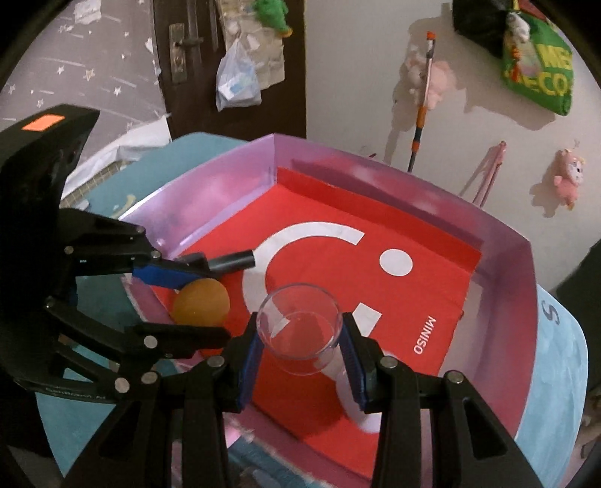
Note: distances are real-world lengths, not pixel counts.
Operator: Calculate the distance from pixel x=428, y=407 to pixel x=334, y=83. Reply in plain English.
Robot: Measured in 3D, the distance from pixel x=428, y=407 to pixel x=334, y=83 is 1.316 m.
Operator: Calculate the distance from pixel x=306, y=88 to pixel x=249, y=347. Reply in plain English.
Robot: Measured in 3D, the distance from pixel x=306, y=88 to pixel x=249, y=347 is 1.400 m.
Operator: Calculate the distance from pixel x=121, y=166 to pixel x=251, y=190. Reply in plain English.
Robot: Measured in 3D, the distance from pixel x=121, y=166 to pixel x=251, y=190 is 0.605 m.
